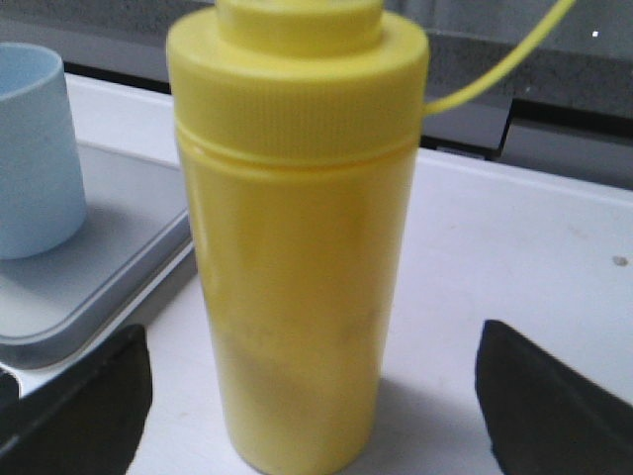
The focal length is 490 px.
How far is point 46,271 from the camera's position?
0.758 feet

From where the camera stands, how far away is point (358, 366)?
15.8cm

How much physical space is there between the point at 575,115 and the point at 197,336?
12.21 inches

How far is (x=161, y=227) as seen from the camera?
0.854 ft

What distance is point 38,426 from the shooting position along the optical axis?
0.072m

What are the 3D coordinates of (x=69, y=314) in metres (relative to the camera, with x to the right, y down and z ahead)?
(-0.105, 0.038, 0.212)

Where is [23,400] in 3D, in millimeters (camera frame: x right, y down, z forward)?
(-47, 28, 80)

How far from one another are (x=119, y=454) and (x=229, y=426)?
3.94 inches

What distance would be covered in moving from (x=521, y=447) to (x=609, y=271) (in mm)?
240

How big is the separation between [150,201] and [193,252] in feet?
0.132

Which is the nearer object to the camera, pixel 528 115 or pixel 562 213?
pixel 562 213

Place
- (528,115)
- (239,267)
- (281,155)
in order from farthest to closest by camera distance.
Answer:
(528,115), (239,267), (281,155)

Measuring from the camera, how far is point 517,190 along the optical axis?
0.360m

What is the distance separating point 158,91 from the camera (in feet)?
1.646

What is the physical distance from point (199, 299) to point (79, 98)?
31.4 cm

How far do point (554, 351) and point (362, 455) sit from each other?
11.4 centimetres

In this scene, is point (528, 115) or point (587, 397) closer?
point (587, 397)

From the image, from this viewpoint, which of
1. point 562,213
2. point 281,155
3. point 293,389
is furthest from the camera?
point 562,213

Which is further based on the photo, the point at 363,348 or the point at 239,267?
the point at 363,348

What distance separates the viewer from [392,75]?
10.1 centimetres

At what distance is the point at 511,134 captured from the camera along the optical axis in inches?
15.13

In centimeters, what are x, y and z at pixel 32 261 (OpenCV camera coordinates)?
(-13.5, 1.7, 23.5)

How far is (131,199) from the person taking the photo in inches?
11.01
